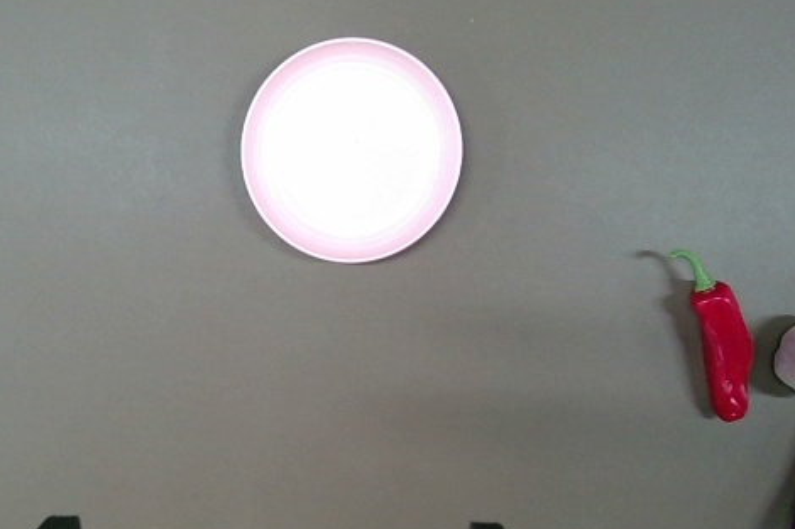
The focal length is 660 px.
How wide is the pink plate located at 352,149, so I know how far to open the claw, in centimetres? 20.0 cm
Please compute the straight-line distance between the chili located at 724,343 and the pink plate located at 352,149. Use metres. 0.382 m
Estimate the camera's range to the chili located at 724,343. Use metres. 0.590 m
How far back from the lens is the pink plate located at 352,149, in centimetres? 60.2 cm
